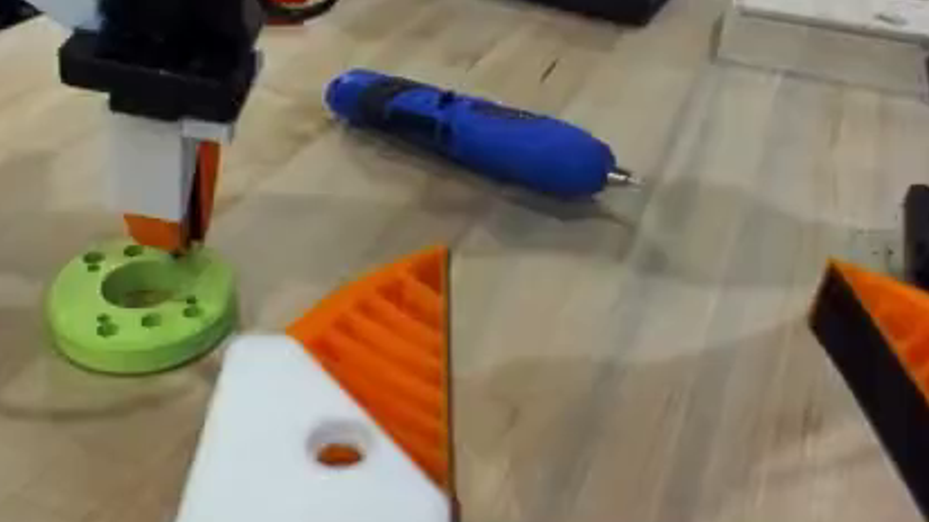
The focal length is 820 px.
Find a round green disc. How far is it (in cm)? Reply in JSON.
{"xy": [140, 300], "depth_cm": 41.7}
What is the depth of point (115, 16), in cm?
31.7
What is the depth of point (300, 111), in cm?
60.1
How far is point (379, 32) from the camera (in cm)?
72.9
